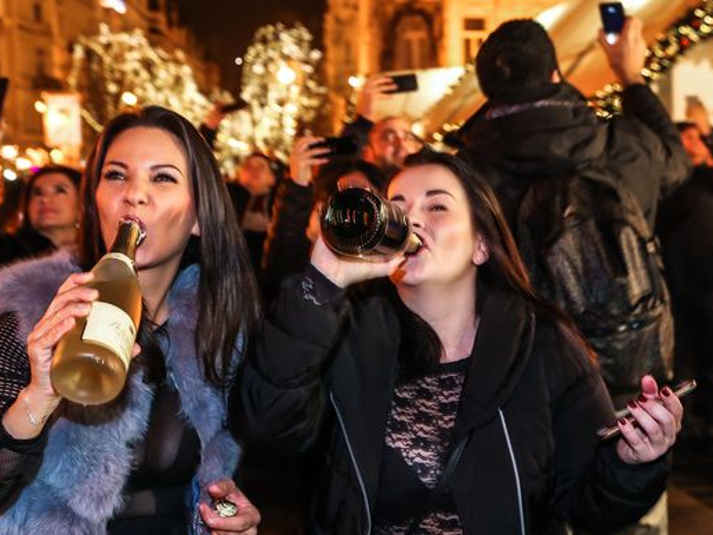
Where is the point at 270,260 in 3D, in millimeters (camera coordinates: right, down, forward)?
(-510, -41, 5227)

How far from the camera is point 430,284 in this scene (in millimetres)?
2617

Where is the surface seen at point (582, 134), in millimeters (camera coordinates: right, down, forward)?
(891, -524, 3540)

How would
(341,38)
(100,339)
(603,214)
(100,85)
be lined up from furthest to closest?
1. (341,38)
2. (100,85)
3. (603,214)
4. (100,339)

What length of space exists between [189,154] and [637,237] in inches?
75.5

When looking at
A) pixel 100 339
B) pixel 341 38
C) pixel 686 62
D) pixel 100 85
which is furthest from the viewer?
pixel 341 38

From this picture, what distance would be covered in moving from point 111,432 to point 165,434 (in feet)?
0.64

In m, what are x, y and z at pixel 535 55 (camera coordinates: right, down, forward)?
(0.72, -0.86, 3.62)

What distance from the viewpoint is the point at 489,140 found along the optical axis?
3.66 metres

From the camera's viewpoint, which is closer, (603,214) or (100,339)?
(100,339)

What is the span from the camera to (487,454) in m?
2.35

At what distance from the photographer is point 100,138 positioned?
2.55 metres

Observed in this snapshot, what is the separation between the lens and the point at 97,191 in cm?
244

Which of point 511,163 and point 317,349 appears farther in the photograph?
point 511,163

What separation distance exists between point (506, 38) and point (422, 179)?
1.29 m

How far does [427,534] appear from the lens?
2.33 metres

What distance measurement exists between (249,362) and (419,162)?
0.90 metres

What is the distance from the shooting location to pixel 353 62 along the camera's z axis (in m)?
47.8

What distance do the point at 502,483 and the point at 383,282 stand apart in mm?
751

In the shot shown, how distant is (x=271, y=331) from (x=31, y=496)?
0.74 metres

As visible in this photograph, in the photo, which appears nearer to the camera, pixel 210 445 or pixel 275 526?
pixel 210 445

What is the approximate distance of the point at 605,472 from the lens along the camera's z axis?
7.64ft

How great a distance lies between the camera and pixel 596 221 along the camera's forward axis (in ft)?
11.6
